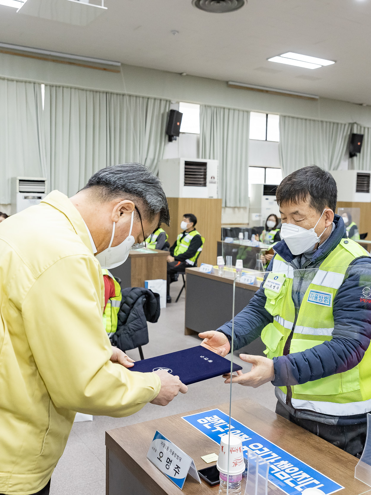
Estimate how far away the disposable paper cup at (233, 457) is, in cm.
117.6
